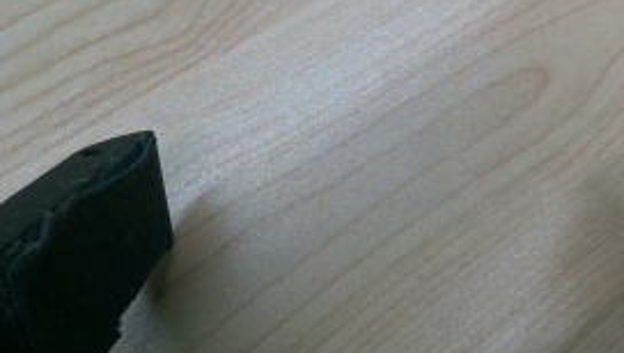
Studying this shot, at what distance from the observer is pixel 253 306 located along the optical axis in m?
0.09

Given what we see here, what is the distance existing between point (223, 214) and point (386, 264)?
0.108ft

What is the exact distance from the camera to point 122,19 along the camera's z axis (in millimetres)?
119

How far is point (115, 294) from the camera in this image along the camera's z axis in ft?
0.25

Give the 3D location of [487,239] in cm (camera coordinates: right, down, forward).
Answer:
(3.4, 1.2, 9.2)

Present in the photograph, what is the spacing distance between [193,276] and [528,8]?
94 millimetres

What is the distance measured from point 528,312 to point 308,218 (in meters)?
0.04

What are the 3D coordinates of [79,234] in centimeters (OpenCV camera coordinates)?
(-3.0, 0.8, 6.9)

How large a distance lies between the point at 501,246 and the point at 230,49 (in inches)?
2.83

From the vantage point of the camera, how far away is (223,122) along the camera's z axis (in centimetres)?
10.7

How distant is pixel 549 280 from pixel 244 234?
0.191 feet

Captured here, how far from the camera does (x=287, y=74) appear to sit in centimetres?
11.0

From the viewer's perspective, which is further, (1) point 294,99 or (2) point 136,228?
(1) point 294,99

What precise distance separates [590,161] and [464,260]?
0.112ft

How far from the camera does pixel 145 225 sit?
0.08 meters

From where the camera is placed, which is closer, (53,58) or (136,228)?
(136,228)

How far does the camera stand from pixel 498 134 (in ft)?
0.33

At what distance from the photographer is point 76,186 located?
71mm

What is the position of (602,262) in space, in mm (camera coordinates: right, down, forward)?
(55, 16, 88)

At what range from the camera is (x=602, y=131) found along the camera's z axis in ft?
0.32
